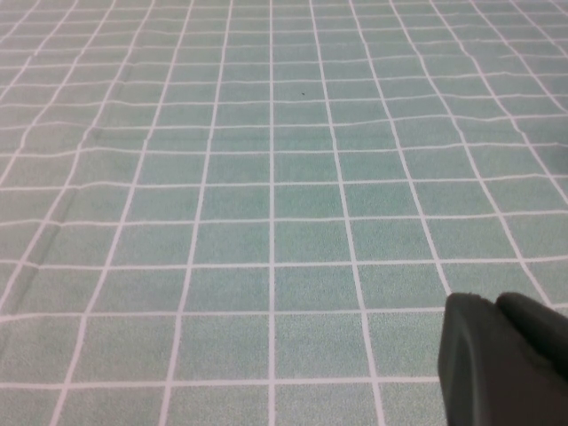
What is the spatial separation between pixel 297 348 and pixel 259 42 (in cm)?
38.9

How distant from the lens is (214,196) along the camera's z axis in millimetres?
369

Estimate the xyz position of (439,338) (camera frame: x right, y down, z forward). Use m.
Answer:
(0.082, 0.059, 0.280)

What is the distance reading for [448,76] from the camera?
1.643 feet

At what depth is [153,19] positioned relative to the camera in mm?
625

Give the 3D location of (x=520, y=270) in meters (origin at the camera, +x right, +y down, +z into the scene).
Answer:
(0.138, 0.026, 0.313)

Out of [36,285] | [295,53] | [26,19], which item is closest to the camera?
[36,285]

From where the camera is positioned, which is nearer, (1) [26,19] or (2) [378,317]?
(2) [378,317]

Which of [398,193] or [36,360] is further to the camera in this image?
[398,193]

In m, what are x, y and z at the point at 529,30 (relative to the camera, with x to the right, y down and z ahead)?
(0.266, -0.209, 0.583)

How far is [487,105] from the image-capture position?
1.505 ft

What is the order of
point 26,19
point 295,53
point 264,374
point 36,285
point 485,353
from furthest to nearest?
point 26,19 > point 295,53 > point 36,285 > point 264,374 > point 485,353

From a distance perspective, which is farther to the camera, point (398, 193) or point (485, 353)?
point (398, 193)

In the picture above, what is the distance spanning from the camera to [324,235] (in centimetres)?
33.9

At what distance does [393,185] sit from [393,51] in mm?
224

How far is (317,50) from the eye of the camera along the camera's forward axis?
549mm

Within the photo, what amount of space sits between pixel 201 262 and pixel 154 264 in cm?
2.8

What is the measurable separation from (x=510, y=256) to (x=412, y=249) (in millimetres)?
57

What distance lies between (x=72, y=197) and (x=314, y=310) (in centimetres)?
19.0

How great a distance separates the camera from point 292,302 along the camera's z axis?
0.299 metres

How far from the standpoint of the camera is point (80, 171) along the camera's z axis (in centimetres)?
39.5

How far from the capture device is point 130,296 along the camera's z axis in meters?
0.303

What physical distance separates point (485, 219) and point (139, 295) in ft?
0.717
